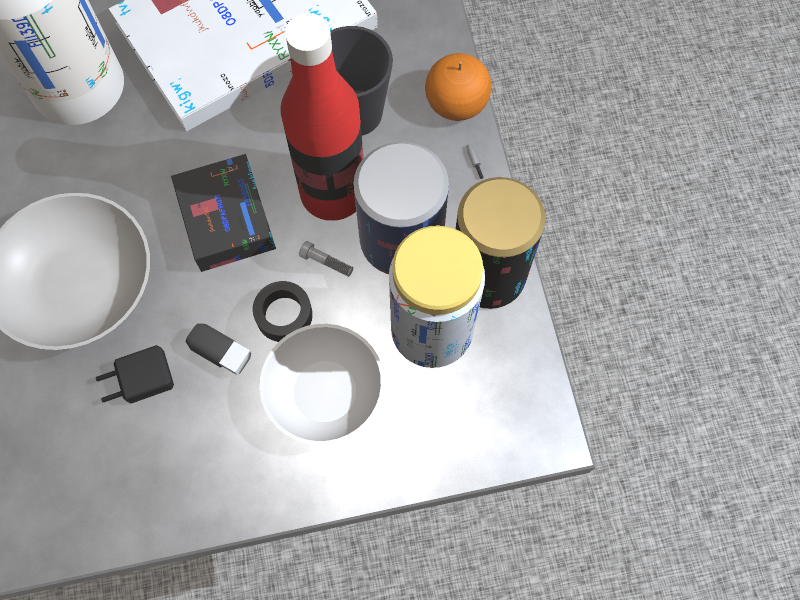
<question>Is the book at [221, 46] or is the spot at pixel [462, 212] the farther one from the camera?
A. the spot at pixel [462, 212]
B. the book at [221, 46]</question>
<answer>B. the book at [221, 46]</answer>
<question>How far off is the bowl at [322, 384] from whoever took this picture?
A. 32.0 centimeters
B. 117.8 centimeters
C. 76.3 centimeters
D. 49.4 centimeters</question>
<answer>C. 76.3 centimeters</answer>
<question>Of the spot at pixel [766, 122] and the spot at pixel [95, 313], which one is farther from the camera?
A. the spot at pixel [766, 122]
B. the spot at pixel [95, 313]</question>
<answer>A. the spot at pixel [766, 122]</answer>
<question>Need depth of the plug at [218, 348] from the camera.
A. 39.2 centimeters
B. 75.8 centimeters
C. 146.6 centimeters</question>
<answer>B. 75.8 centimeters</answer>
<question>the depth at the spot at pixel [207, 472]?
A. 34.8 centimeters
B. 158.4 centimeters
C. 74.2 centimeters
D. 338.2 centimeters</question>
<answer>C. 74.2 centimeters</answer>
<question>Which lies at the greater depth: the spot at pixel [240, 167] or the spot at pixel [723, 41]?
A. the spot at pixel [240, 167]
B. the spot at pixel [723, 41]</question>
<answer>B. the spot at pixel [723, 41]</answer>
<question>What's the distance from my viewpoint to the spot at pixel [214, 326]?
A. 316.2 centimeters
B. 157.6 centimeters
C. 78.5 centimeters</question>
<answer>C. 78.5 centimeters</answer>
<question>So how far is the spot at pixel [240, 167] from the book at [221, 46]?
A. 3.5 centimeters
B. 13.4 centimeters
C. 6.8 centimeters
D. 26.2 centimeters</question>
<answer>B. 13.4 centimeters</answer>
